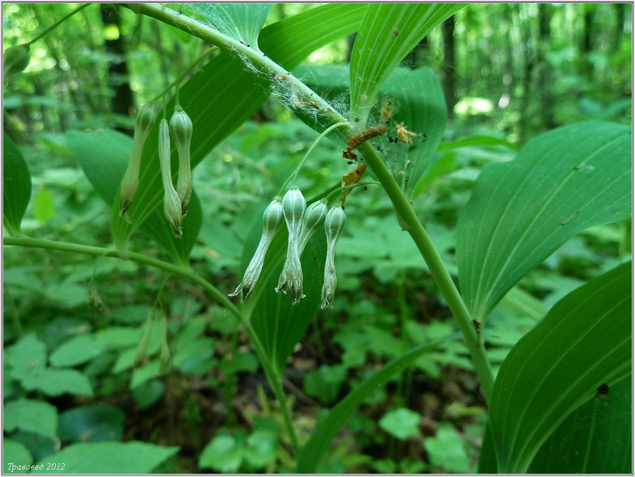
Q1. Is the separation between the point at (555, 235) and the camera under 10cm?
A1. yep

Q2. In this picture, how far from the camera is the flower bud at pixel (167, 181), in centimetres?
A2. 7.0cm

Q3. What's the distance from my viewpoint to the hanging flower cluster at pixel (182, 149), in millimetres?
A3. 72mm

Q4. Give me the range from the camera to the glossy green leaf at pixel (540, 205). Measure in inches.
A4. 3.5in

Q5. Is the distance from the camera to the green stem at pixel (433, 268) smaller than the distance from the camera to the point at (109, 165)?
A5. yep

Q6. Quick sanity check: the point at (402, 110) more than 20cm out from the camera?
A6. nope

